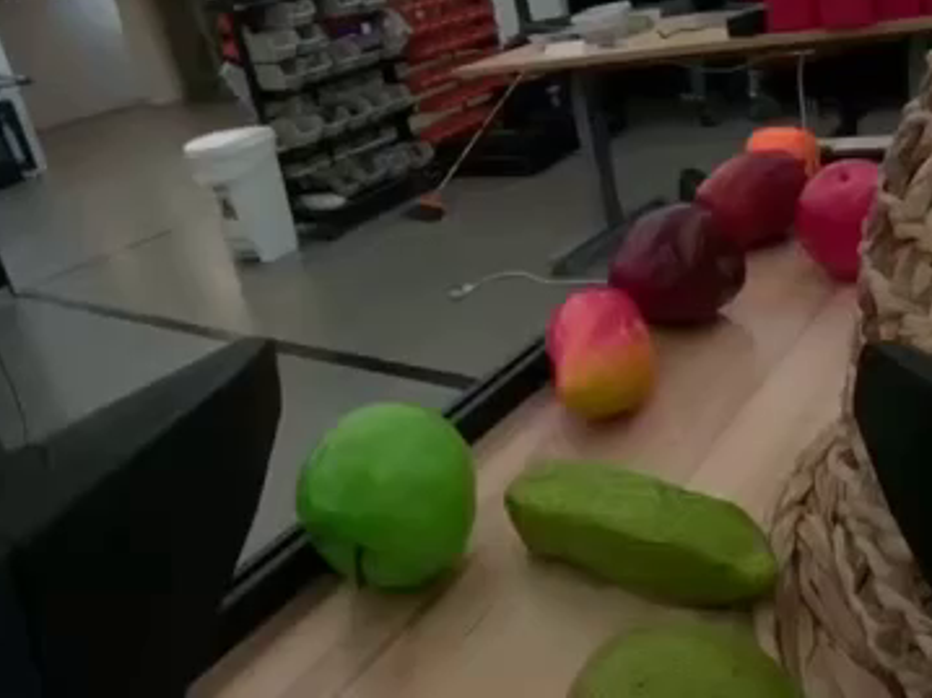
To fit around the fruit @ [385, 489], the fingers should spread 0.08 metres.
